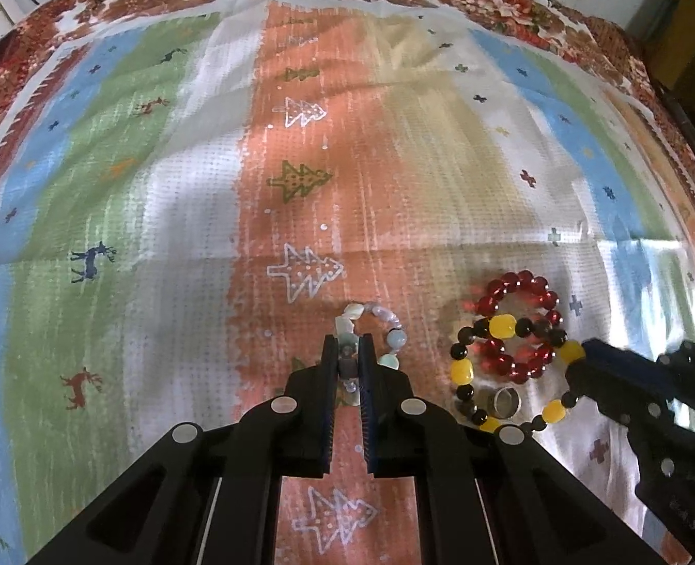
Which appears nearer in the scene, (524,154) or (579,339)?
(579,339)

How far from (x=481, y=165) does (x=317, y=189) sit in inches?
5.42

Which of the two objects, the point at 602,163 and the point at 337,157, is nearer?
the point at 337,157

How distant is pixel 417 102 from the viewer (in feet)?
0.839

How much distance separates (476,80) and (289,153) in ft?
0.819

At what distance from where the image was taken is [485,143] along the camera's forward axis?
9.61 inches

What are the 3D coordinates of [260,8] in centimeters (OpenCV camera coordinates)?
(-12.2, -37.8, 30.4)

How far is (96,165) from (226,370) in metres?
0.200

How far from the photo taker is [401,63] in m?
0.283

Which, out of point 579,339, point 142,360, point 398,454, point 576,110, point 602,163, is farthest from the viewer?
point 576,110

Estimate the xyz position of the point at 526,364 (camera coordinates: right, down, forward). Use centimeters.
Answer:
(11.2, 5.2, 17.2)

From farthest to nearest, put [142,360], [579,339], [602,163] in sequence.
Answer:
1. [602,163]
2. [579,339]
3. [142,360]

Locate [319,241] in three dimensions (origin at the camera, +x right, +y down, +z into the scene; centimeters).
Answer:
(-1.7, -2.5, 18.8)

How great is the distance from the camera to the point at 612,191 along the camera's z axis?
10.28 inches

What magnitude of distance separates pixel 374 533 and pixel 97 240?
242 millimetres

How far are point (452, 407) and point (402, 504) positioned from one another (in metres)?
0.061

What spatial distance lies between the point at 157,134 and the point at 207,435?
24.0cm

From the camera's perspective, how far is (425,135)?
23.7 centimetres

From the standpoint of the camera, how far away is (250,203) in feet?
0.628

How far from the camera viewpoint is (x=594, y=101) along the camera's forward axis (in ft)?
1.228

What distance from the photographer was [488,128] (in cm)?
25.4

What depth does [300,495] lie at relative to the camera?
0.429 ft

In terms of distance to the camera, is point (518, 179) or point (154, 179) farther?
point (518, 179)
